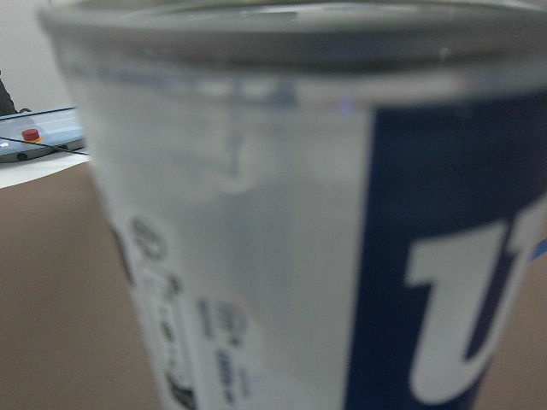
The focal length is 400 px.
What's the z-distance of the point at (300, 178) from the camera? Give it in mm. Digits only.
189
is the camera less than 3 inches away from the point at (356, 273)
No
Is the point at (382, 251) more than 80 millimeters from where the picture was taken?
Yes
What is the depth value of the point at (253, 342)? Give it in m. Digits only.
0.190
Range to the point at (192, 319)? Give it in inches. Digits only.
8.0
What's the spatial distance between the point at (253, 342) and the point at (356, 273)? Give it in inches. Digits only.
2.3
